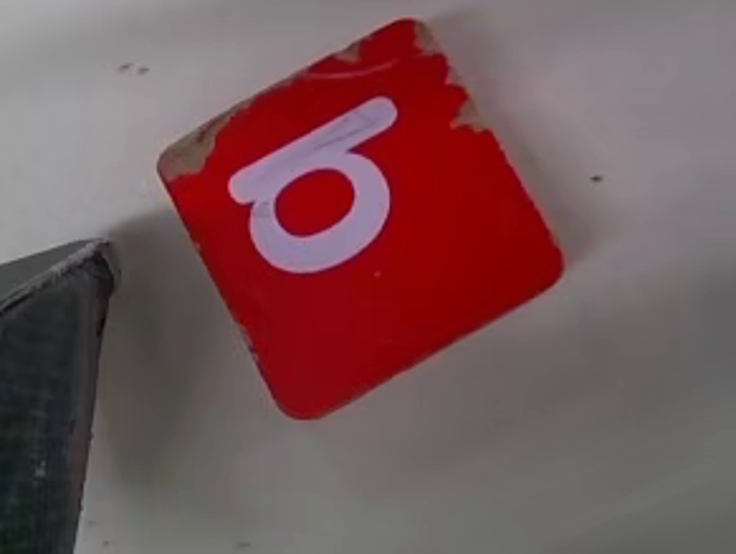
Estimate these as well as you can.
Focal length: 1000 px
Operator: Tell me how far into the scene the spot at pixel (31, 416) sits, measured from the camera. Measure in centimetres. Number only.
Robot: 7.9
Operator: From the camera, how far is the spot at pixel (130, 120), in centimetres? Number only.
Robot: 11.3
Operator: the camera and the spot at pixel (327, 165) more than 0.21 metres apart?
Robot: No
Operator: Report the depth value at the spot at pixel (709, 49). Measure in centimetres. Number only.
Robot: 11.4
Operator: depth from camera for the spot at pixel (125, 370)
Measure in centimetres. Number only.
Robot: 10.8
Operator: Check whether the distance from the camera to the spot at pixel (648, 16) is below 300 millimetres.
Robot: Yes
